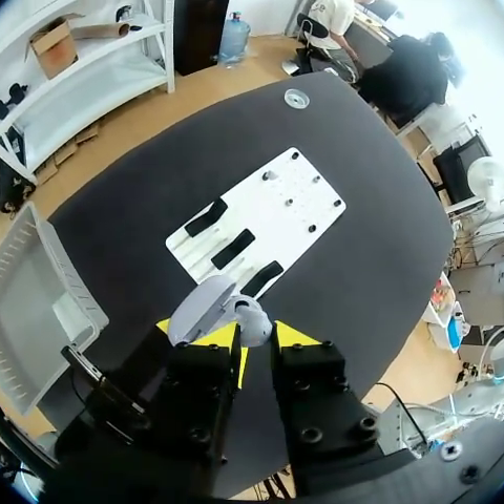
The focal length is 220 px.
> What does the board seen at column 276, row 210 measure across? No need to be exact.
Looks like 16 cm.
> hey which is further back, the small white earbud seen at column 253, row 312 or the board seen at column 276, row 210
The board, it's more distant.
